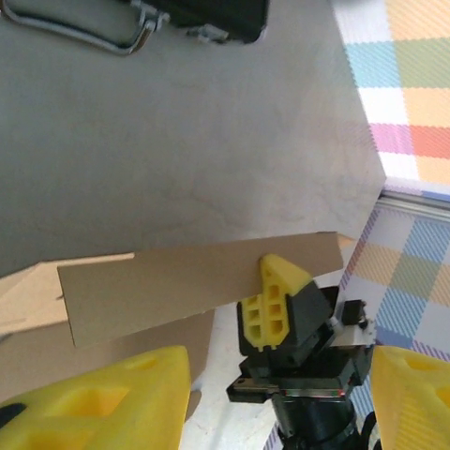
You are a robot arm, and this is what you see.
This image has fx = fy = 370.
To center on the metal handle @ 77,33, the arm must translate left.
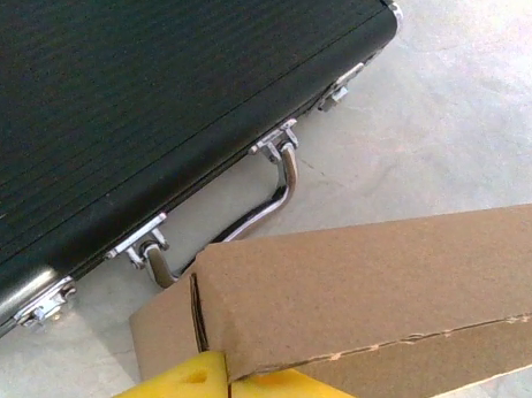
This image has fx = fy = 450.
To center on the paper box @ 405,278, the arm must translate right.
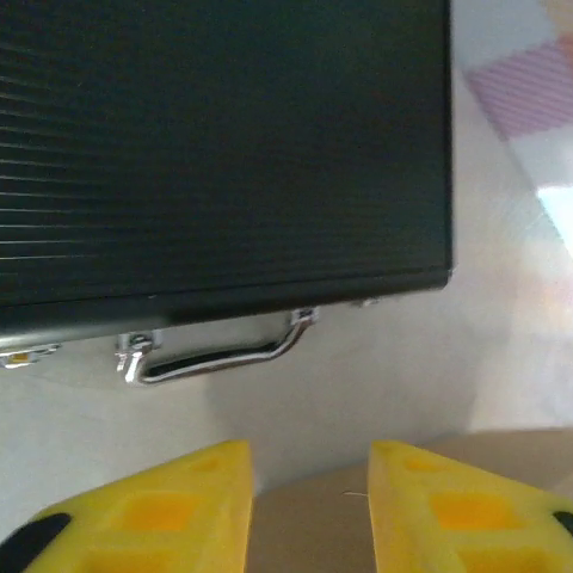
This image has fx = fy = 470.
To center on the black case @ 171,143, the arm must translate left.
